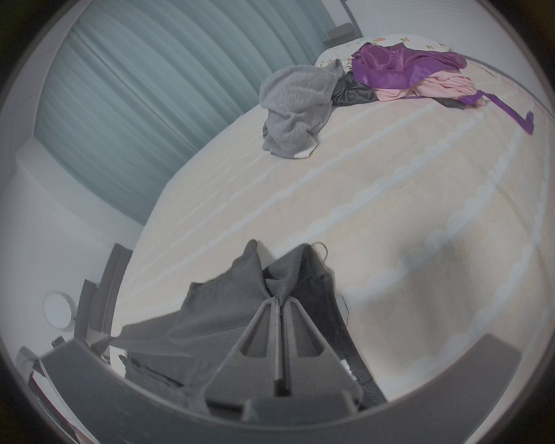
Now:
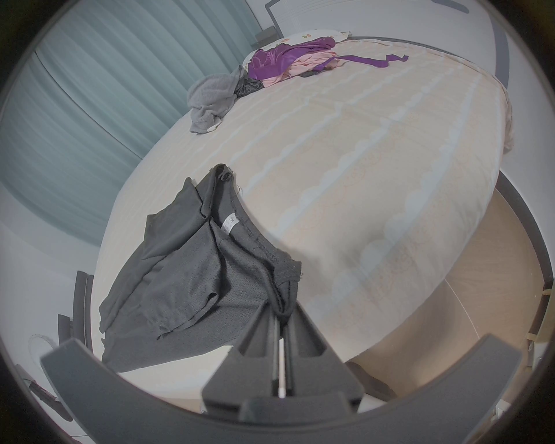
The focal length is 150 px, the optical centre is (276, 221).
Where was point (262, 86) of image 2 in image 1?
[375, 97]
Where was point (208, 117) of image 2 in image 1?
[300, 136]
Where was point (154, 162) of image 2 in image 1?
[207, 169]
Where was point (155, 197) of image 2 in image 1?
[203, 244]
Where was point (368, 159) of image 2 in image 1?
out of view
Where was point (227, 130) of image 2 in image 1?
[341, 175]
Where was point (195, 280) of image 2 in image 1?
out of view
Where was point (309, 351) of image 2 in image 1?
on the gripper
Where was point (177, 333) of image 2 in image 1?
out of view
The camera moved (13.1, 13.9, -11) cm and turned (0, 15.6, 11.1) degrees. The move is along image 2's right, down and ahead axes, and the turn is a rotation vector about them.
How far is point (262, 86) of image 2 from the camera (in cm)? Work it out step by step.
Same point in image 1: (375, 97)
Lens distortion: too large to triangulate
Estimated depth ≈ 36.6 cm
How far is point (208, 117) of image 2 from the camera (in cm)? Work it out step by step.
Same point in image 1: (300, 136)
Lens distortion: too large to triangulate
Estimated depth ≈ 31.7 cm
